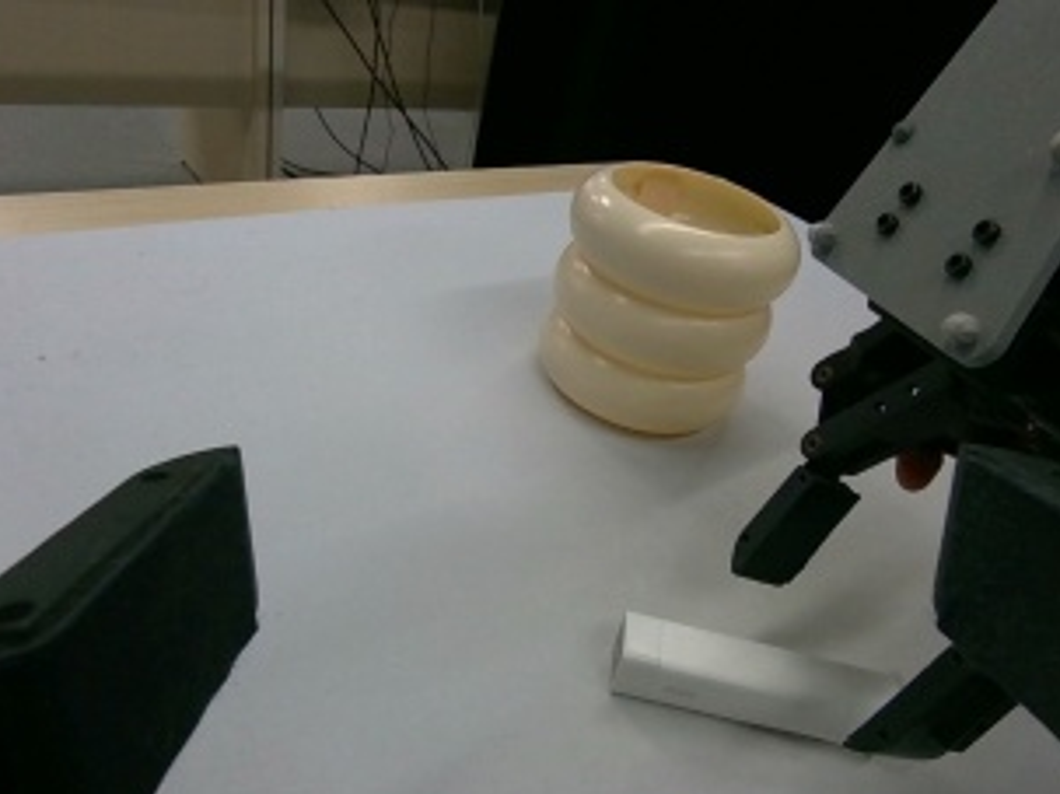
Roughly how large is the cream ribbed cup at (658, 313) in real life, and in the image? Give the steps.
Physical size ≈ 12.9 cm
Endpoints: (621, 426), (704, 177)
Apparent size = √((704 − 621)² + (426 − 177)²) = 262 px
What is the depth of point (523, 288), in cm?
45.7
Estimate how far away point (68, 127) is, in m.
2.22
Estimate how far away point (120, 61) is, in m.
1.48
